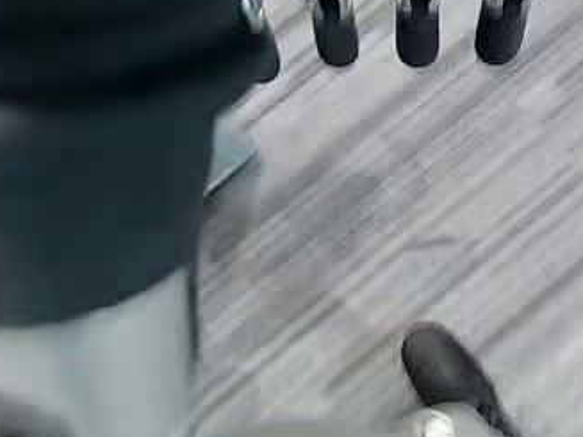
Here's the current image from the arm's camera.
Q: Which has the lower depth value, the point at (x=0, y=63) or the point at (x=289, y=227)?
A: the point at (x=0, y=63)
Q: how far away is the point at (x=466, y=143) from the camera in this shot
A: about 0.620 metres
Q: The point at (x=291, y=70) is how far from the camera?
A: about 0.715 metres
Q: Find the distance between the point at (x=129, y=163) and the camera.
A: about 0.064 metres
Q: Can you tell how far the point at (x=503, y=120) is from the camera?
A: about 0.612 metres
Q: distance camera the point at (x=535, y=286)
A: about 0.566 metres
